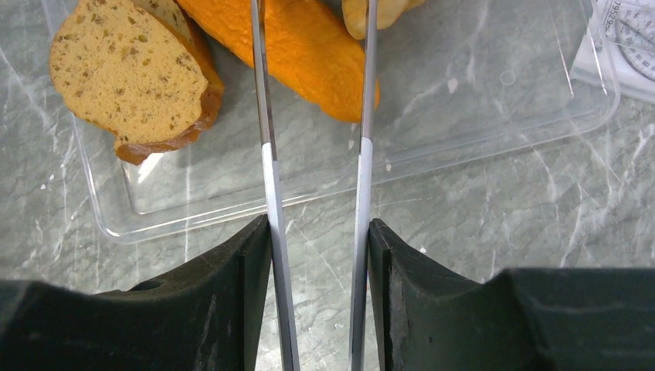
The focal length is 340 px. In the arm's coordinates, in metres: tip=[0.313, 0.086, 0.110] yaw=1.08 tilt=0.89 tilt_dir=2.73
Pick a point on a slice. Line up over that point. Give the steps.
Slice: pixel (137, 84)
Spot straight below the gripper: (339, 210)
Error right in the image ≈ -0.124 m
Error up in the image ≈ 0.082 m
Image right, in the arm's axes = (cos(yaw), sin(yaw)) = (cos(1.08), sin(1.08)) = (0.471, 0.882)
Image up, in the arm's axes = (-sin(yaw), cos(yaw)) = (-0.882, 0.471)
Move = error right × image right + error up × image up = -0.124 × (0.471, 0.882) + 0.082 × (-0.882, 0.471) = (-0.131, -0.071) m
Target = tip + move = (0.313, 0.086) + (-0.131, -0.071) = (0.182, 0.015) m
Length of the move = √((-0.131)² + (-0.071)²) = 0.149 m
Lined up to begin with (within 0.02 m)? 0.149 ≥ 0.02, so no
